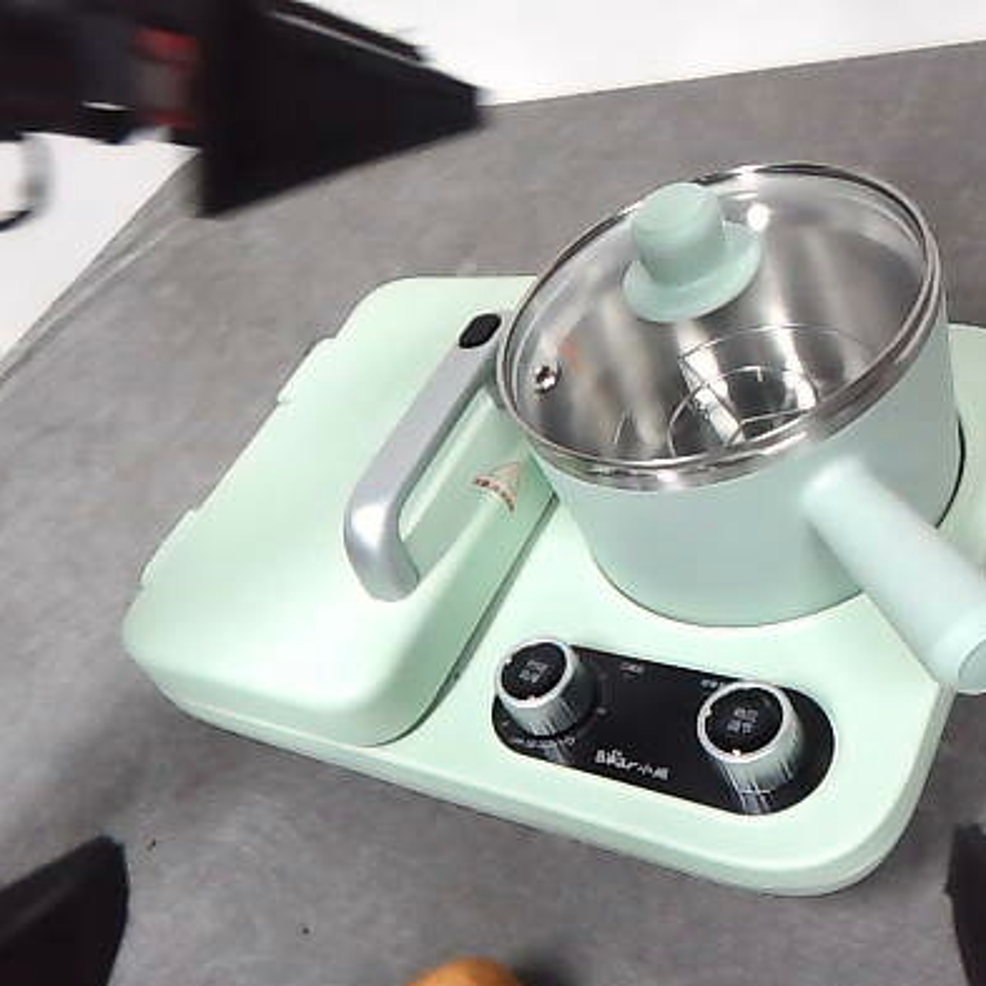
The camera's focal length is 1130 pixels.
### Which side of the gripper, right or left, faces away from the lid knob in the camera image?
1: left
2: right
1

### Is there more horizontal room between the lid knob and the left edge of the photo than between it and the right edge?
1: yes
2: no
1

